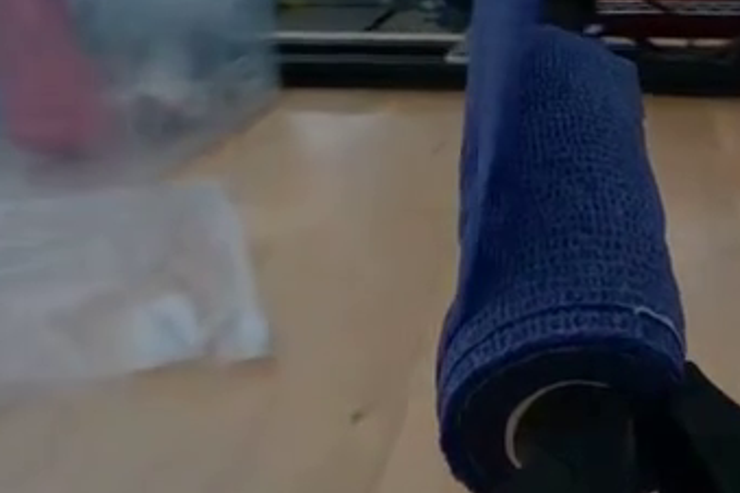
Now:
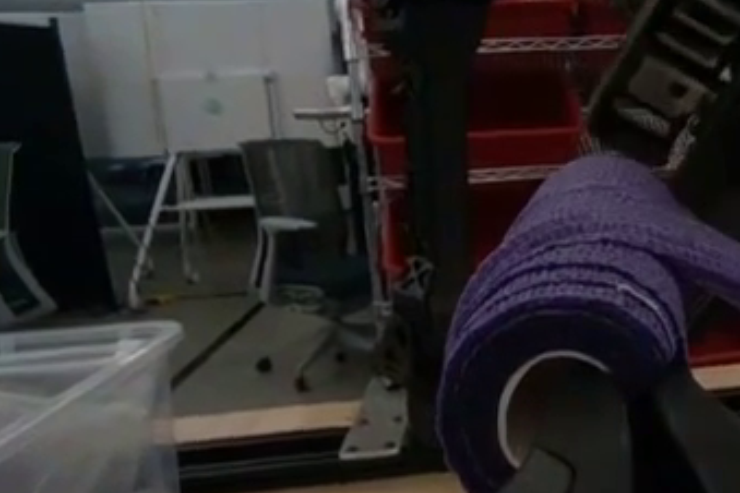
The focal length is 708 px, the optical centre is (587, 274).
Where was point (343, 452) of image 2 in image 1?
[450, 56]
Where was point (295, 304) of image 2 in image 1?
[417, 10]
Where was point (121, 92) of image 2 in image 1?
out of view
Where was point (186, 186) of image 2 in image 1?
out of view
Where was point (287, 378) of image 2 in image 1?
hidden
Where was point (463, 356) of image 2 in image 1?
on the gripper
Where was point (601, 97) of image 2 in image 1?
moved
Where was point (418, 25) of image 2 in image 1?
moved
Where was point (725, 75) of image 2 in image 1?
moved
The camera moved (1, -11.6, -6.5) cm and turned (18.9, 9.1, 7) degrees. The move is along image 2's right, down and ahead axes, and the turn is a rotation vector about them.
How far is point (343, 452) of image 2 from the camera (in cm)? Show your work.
Match in image 1: (450, 56)
Lens distortion: small
Without the rotation = (450, 56) rotated by (-18.9, -9.1, -7) degrees = (324, 317)
Disparity in y = 317 - 452 = -135 px
Pixels from centre = 317 - 274 = 43 px
Depth = (focal length × move down - pixels from centre × move ahead) / disparity = (708 × (-11.6) - 43 × (-6.5)) / (-135) = (-8212.8 - (-279.5)) / (-135) = -7933.3 / (-135) = 58.8 cm
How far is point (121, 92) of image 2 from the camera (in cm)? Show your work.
Match in image 1: out of view, so can't triangulate
Depth ≈ 399.9 cm
